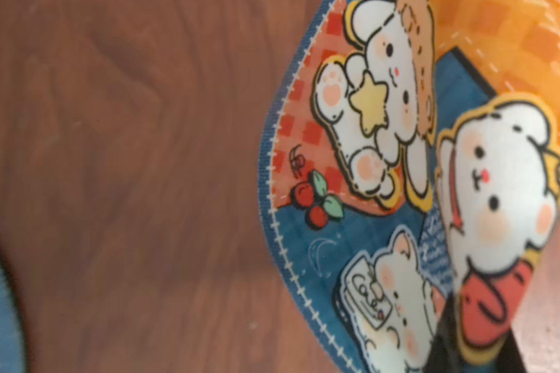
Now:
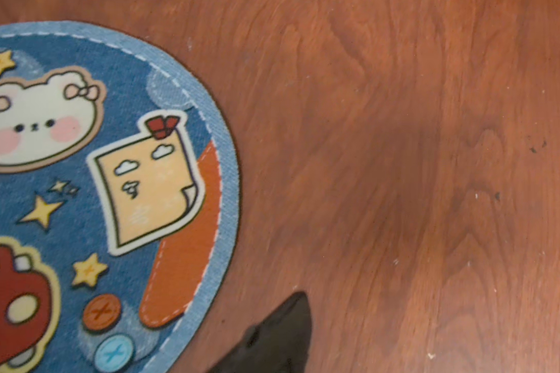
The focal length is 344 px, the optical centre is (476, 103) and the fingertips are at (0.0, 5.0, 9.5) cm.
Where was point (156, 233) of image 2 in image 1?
out of view
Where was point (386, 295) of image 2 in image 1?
[248, 367]
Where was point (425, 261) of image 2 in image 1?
[290, 316]
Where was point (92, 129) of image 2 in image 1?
out of view
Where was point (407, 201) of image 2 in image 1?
[253, 251]
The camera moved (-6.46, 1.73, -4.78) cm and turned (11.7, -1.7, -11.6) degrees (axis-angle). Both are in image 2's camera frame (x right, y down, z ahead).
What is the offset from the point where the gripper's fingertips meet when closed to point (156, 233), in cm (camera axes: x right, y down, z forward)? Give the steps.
Match in image 1: out of view, so can't triangulate
Estimated depth ≈ 15.5 cm
Right of the camera ≈ -14.4 cm
Down from the camera ≈ 5.5 cm
From the fingertips = (right, down, depth) - fingertips = (-14.4, 5.5, 15.5) - (0.0, 5.0, 9.5) = (-14.4, 0.5, 6.0) cm
Between the fingers? no
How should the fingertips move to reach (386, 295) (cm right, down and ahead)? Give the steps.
Match in image 1: (248, 367)
Lens distortion: small
Without the rotation = (248, 367) rotated by (-11.7, 1.7, 11.6) degrees = (158, 427)
Parallax in x = 158 - 386 = -228 px
Pixels from centre = 158 - 476 = -318 px
Depth = (focal length * move right - pixels from centre * move ahead) / parallax = (344 * (-6.46) - (-318) * (-4.78)) / (-228) = (-2222.24 - 1520.04) / (-228) = -3742.28 / (-228) = 16.4 cm
Right of the camera ≈ -4.3 cm
Down from the camera ≈ 8.6 cm
From the fingertips = (right, down, depth) - fingertips = (-4.3, 8.6, 16.4) - (0.0, 5.0, 9.5) = (-4.3, 3.6, 6.9) cm
Between the fingers? no
